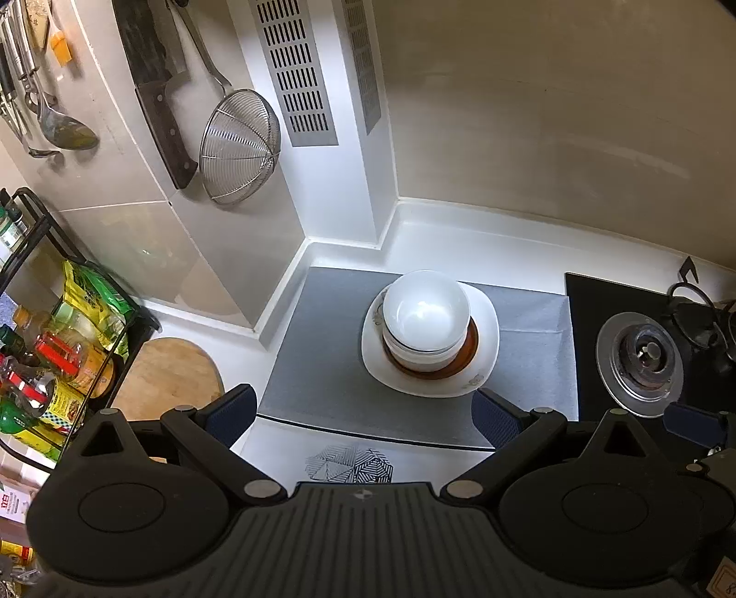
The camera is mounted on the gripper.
Question: What's the camera's distance to the white square plate at (x=483, y=331)?
Answer: About 510 millimeters.

Question: Any idea how far the white square plate at (x=483, y=331) is from the brown dish at (x=465, y=357)?
Answer: About 59 millimeters.

Question: What's the distance from my viewpoint to the grey mat at (x=322, y=368)?
Answer: About 537 millimeters.

Question: Now find how far the grey mat at (x=322, y=368) is from the spot at pixel (x=306, y=125).
Answer: About 371 millimeters.

Question: camera to the cleaver at (x=159, y=92) longer than camera to the spot at pixel (x=373, y=122)?
Answer: No.

Question: How far from the camera would you say the spot at pixel (x=166, y=147) is?
Answer: About 280 millimeters.

